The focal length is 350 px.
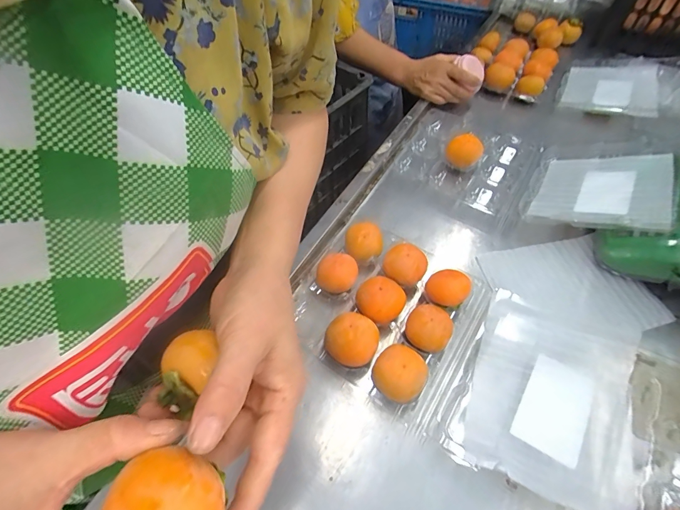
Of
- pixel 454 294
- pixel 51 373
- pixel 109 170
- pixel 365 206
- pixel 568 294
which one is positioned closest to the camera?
pixel 109 170

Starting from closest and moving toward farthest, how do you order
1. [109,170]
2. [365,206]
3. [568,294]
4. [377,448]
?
[109,170] < [377,448] < [568,294] < [365,206]

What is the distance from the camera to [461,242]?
524mm

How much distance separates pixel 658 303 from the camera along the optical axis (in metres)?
0.462

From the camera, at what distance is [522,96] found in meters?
0.844

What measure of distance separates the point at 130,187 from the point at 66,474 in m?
0.129

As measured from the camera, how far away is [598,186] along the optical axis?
55.4 cm

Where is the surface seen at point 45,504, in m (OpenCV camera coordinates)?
(-0.123, 0.104, 0.146)

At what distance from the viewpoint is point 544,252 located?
513mm

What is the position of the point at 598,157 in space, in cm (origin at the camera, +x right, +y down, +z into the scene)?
(44.6, -16.8, 60.5)

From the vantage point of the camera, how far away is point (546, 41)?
1.009 meters

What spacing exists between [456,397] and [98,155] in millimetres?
391

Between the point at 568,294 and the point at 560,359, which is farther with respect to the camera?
the point at 568,294

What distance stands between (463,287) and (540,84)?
0.681m

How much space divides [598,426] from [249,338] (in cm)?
38.5

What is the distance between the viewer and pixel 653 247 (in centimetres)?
46.5

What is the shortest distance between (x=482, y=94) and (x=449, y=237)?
0.485m

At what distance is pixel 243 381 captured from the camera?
170 mm

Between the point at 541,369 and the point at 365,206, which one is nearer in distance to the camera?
the point at 541,369

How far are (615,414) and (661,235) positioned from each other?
244mm

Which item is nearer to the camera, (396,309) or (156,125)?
(156,125)

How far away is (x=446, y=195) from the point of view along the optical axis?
58.4cm

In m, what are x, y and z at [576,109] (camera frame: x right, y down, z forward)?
(0.529, -0.323, 0.782)
